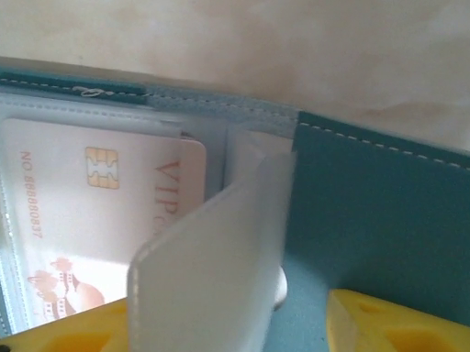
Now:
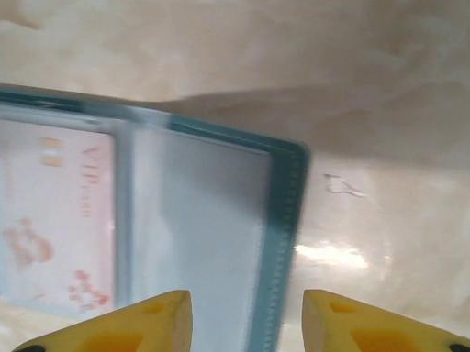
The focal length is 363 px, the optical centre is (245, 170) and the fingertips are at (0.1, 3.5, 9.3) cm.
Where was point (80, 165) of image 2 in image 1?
[149, 187]
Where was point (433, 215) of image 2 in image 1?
out of view
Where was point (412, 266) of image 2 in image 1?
out of view
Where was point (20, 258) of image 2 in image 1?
[58, 309]
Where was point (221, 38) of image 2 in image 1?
[392, 0]
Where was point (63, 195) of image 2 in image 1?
[122, 229]
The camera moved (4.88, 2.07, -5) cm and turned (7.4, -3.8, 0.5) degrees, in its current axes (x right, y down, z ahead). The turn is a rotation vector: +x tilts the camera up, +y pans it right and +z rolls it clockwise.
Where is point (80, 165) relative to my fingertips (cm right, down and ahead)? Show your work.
Match in image 1: (149, 187)
Lens distortion: small
With the camera's turn undone = (149, 187) rotated by (-7.4, 3.8, -0.5) degrees = (174, 235)
Disparity in x = 174 - 80 = 94 px
Pixels from centre = 174 - 245 = -71 px
Depth = (focal length * move right - pixels from centre * move ahead) / disparity = (363 * 4.88 - (-71) * (-5)) / 94 = (1771.44 - 355) / 94 = 1416.44 / 94 = 15.1 cm
Right of the camera = (x - centre x) * depth / focal length = (80 - 245) * 15.1 / 363 = -6.9 cm
Down from the camera = (y - centre y) * depth / focal length = (165 - 170) * 15.1 / 363 = -0.2 cm
Offset = (right, down, depth) - fingertips = (-6.9, -0.2, 15.1) - (0.1, 3.5, 9.3) = (-7.0, -3.7, 5.8) cm
Between the fingers? no
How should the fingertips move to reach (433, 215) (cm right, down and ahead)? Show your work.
Match in image 1: out of view, so can't triangulate
Depth: about 14.2 cm
Right of the camera: about 7.5 cm
Down from the camera: about 1.8 cm
Offset = (right, down, depth) - fingertips = (7.5, 1.8, 14.2) - (0.1, 3.5, 9.3) = (7.4, -1.7, 4.9) cm
Between the fingers? no
